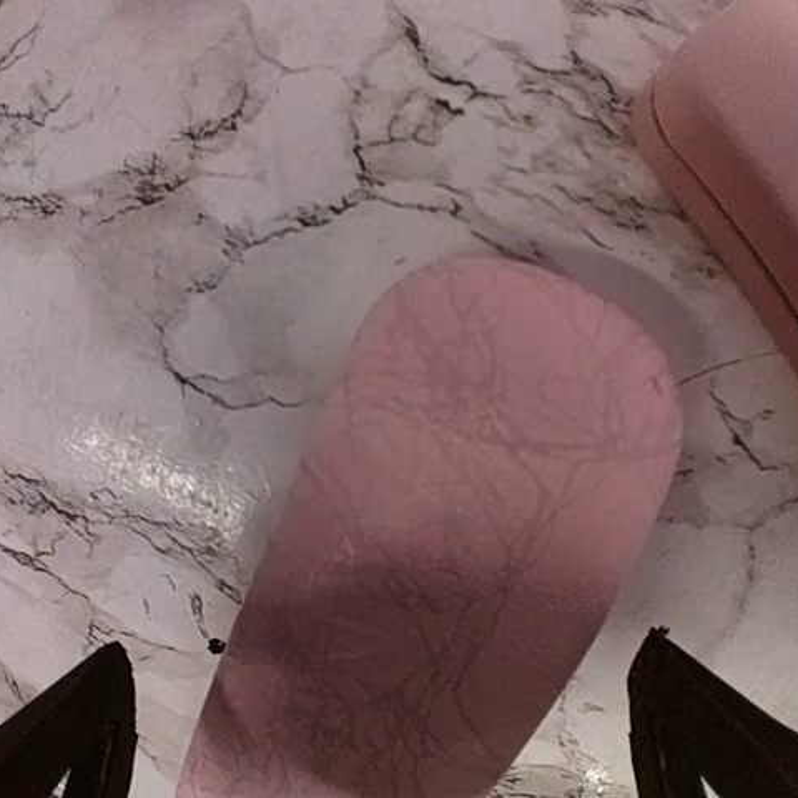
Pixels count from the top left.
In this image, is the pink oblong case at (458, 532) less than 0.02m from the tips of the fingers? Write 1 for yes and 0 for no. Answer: 0
